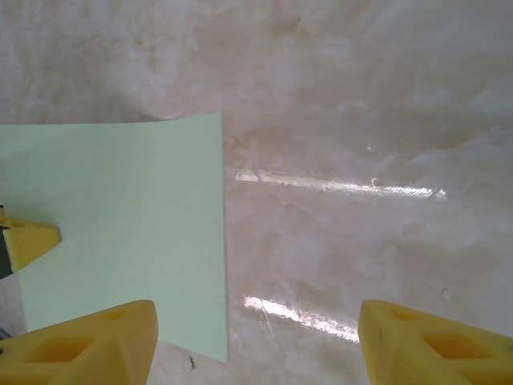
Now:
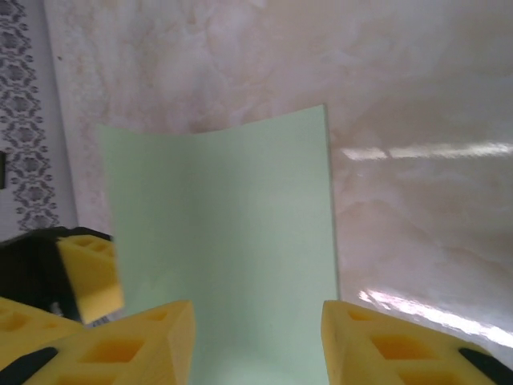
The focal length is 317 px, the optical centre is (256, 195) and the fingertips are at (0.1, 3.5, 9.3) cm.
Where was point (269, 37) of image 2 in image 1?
[199, 71]
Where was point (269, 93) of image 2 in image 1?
[195, 107]
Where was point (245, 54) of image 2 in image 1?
[180, 78]
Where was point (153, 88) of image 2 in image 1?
[90, 84]
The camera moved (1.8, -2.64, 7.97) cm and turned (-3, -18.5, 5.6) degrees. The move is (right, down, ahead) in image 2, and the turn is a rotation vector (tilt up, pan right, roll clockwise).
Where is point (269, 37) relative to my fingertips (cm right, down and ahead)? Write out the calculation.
Same point in image 1: (199, 71)
Lens distortion: small
With the camera's turn undone = (199, 71) rotated by (3, 18.5, -5.6) degrees = (289, 54)
Disparity in x = 289 - 269 = 20 px
Pixels from centre = 289 - 256 = 33 px
Depth = (focal length * move right - pixels from centre * move ahead) / disparity = (317 * 1.8 - 33 * 7.97) / 20 = (570.6 - 263.01) / 20 = 307.59 / 20 = 15.4 cm
Right of the camera = (x - centre x) * depth / focal length = (269 - 256) * 15.4 / 317 = 0.6 cm
Down from the camera = (y - centre y) * depth / focal length = (37 - 195) * 15.4 / 317 = -7.7 cm
From the fingertips = (right, down, depth) - fingertips = (0.6, -7.7, 15.4) - (0.1, 3.5, 9.3) = (0.5, -11.2, 6.1) cm
Between the fingers? no
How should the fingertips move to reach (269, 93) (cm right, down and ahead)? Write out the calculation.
Same point in image 1: (195, 107)
Lens distortion: small
With the camera's turn undone = (195, 107) rotated by (3, 18.5, -5.6) degrees = (289, 91)
Disparity in x = 289 - 269 = 20 px
Pixels from centre = 289 - 256 = 33 px
Depth = (focal length * move right - pixels from centre * move ahead) / disparity = (317 * 1.8 - 33 * 7.97) / 20 = (570.6 - 263.01) / 20 = 307.59 / 20 = 15.4 cm
Right of the camera = (x - centre x) * depth / focal length = (269 - 256) * 15.4 / 317 = 0.6 cm
Down from the camera = (y - centre y) * depth / focal length = (93 - 195) * 15.4 / 317 = -5.0 cm
From the fingertips = (right, down, depth) - fingertips = (0.6, -5.0, 15.4) - (0.1, 3.5, 9.3) = (0.5, -8.5, 6.1) cm
Between the fingers? no
